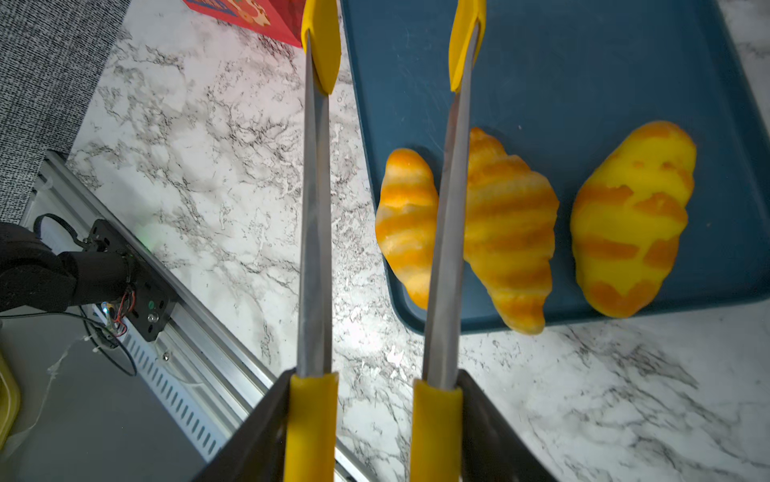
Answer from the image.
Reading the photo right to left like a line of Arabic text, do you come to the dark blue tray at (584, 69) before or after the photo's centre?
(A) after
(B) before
(B)
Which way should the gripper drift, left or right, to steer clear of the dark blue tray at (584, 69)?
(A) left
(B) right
(A)
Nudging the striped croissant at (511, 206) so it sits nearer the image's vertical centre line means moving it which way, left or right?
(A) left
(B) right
(A)
